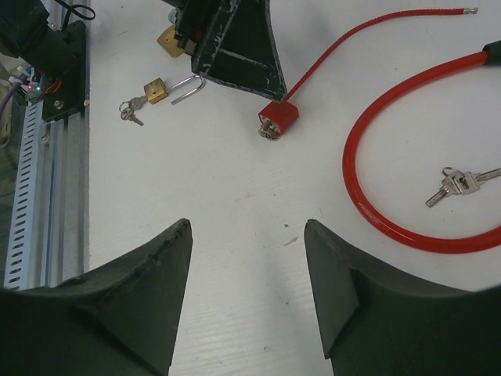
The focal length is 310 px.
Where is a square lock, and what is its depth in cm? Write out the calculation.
Position in the image: (155, 90)
Edges: (146, 96), (165, 86)
Size in the image = sqrt((165 - 146)**2 + (96 - 86)**2) = 21 px
True size ~ 2.9 cm
Depth = focal length * true size / size in the image = 310 * 2.9 / 21 = 42.8 cm
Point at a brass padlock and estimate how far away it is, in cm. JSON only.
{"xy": [167, 41], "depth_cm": 42.7}
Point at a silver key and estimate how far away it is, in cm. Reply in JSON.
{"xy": [127, 113], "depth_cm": 41.5}
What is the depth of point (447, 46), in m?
0.324
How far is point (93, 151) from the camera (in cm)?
41.2
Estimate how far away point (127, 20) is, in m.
0.500
